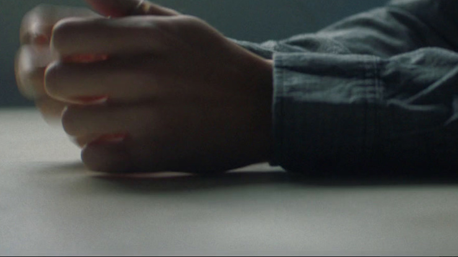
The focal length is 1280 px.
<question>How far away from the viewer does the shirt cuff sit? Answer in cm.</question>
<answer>~79.8cm</answer>
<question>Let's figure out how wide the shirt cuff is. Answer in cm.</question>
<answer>~6.6cm</answer>
